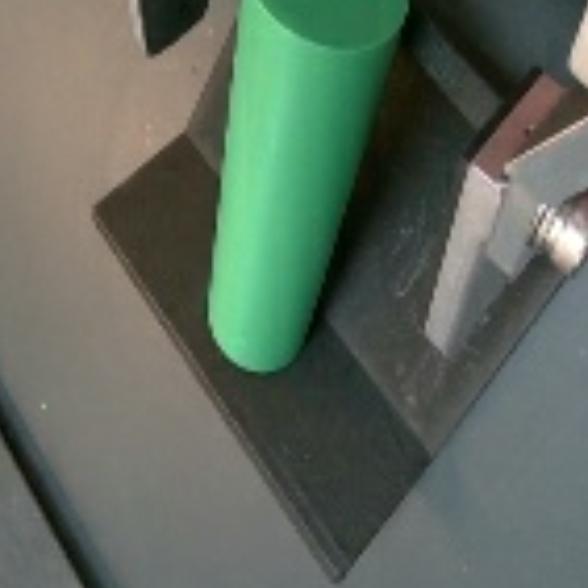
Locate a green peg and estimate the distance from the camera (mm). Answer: (294, 156), 136 mm
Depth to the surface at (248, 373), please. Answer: about 201 mm
